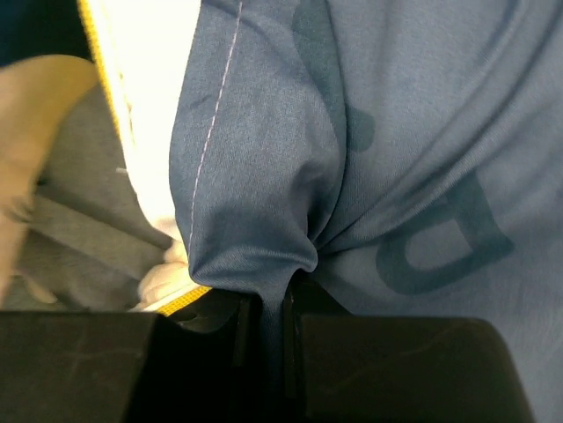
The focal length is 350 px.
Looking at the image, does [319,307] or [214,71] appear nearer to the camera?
[319,307]

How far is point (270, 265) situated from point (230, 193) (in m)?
0.025

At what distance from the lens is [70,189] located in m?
0.194

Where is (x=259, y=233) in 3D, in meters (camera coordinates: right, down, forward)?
(-0.009, 0.007, 0.106)

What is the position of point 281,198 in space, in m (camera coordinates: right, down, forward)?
(-0.002, -0.003, 0.109)

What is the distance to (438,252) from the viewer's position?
16.1 centimetres

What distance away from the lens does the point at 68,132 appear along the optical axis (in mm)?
192

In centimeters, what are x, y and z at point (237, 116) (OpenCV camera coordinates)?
(-1.7, -3.0, 11.1)

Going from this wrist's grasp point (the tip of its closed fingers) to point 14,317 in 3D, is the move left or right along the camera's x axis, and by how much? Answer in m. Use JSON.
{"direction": "left", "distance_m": 0.021}

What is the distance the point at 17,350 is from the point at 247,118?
0.298ft

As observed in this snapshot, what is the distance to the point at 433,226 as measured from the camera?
16.1 centimetres

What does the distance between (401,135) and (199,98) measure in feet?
0.270

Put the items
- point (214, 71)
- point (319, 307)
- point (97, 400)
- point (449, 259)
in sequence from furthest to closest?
point (449, 259), point (214, 71), point (319, 307), point (97, 400)

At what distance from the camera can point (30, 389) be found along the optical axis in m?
0.029

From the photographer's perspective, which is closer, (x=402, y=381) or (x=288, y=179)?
(x=402, y=381)

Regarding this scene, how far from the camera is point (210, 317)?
73mm

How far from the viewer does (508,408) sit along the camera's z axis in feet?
0.094

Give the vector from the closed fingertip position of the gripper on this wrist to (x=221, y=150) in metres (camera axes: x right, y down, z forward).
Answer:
(-0.015, -0.037, -0.041)

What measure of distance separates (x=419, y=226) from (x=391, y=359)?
0.461ft

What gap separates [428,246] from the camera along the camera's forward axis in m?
0.162

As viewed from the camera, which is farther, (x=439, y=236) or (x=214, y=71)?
(x=439, y=236)

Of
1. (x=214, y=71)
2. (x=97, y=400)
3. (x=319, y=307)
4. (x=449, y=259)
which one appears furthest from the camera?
(x=449, y=259)

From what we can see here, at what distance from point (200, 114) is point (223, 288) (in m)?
0.056

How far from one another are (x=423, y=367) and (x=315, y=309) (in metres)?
0.051

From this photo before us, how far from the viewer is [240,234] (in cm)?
10.5

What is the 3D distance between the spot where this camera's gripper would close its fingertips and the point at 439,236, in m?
0.077
